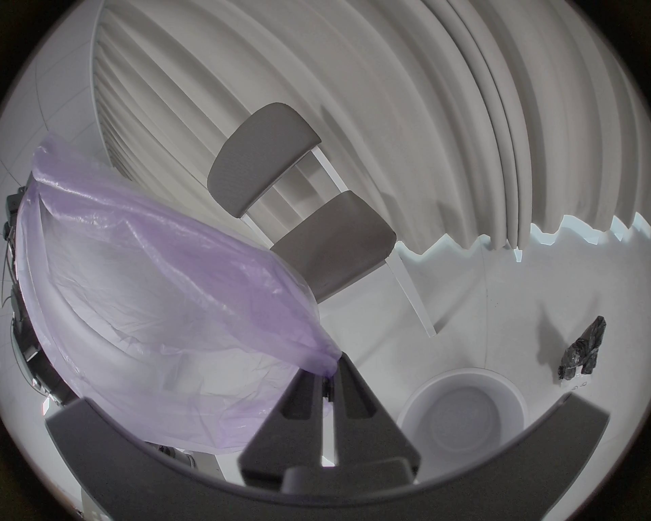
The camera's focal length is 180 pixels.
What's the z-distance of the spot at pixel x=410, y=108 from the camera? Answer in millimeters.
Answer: approximately 338mm
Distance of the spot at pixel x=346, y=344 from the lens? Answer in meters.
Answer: approximately 0.684m
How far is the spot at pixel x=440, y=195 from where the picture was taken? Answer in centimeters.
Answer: approximately 52.0cm
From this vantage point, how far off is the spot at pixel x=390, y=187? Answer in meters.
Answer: approximately 0.535m
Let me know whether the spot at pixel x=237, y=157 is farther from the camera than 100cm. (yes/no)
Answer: no
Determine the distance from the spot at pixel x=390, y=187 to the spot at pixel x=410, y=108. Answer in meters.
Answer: approximately 0.249m
